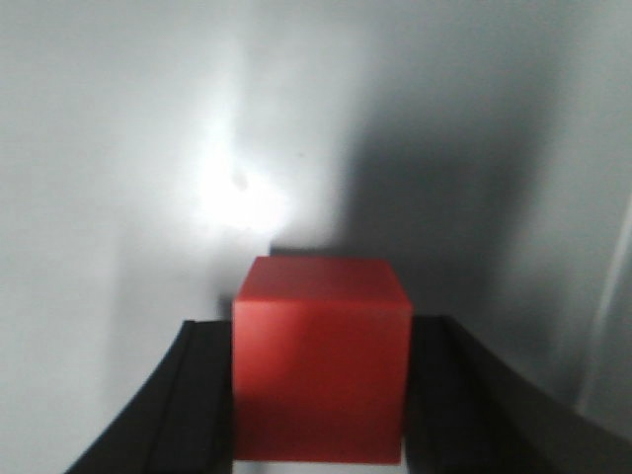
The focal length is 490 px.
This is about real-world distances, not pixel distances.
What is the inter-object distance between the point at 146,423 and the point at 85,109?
0.09m

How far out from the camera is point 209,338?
103 millimetres

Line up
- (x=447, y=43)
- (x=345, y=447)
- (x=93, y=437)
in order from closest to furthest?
(x=345, y=447) < (x=447, y=43) < (x=93, y=437)

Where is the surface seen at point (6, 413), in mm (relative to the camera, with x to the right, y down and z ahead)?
(-95, 59, 150)

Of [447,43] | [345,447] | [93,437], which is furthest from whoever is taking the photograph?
[93,437]

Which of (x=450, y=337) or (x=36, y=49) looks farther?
(x=36, y=49)

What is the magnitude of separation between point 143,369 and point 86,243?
0.133ft

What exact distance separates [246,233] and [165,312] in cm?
3.4

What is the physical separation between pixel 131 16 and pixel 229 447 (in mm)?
105

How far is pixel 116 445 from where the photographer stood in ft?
0.24

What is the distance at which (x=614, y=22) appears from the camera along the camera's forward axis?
0.393 feet

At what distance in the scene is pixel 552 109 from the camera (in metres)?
0.12

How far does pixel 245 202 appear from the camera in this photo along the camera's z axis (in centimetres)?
13.3

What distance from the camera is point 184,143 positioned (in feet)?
0.43

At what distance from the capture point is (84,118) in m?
0.13

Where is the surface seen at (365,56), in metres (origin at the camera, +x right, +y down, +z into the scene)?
(0.012, -0.041, 0.124)

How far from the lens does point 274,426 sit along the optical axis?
3.69 inches

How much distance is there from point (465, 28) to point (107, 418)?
0.15 m

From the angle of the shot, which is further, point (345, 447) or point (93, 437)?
point (93, 437)

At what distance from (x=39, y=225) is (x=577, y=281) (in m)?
0.15

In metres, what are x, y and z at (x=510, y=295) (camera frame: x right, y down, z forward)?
(0.053, 0.021, 0.134)

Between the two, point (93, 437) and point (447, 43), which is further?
point (93, 437)

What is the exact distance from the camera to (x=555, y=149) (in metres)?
0.13
